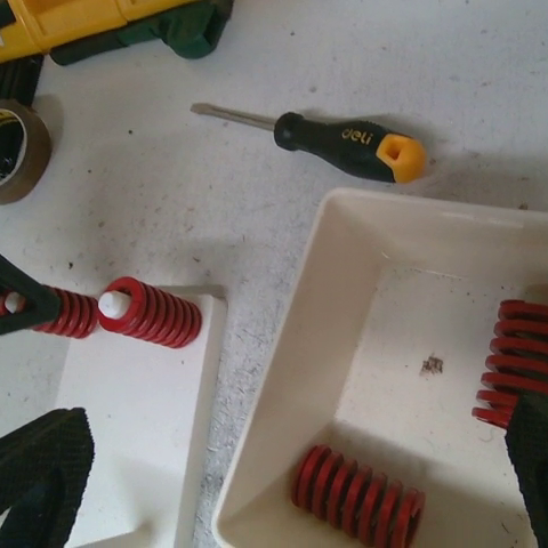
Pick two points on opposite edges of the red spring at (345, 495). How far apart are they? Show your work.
Real size ~ 5.4 cm
Endpoints: (296, 471), (415, 529)
Size in the image = sqrt((415 - 296)**2 + (529 - 471)**2) = 132 px
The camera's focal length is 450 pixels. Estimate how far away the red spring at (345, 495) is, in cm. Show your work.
Distance = focal length * real size / size in the image = 450 * 5.4 / 132 = 18.4 cm
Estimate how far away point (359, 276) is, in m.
0.215
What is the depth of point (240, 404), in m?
0.249
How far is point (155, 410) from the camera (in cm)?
26.2
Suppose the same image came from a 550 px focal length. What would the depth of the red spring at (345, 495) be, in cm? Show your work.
Distance = focal length * real size / size in the image = 550 * 5.4 / 132 = 22.5 cm
